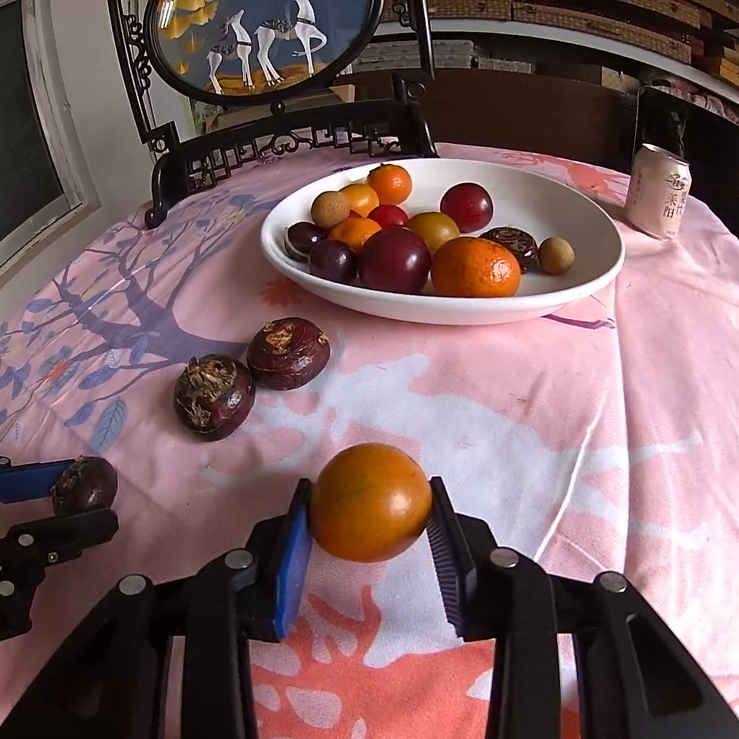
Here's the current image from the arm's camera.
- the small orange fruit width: 35 millimeters.
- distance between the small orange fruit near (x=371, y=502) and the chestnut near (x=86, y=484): 129 millimeters.
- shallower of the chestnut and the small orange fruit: The small orange fruit.
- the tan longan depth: 198 millimeters.
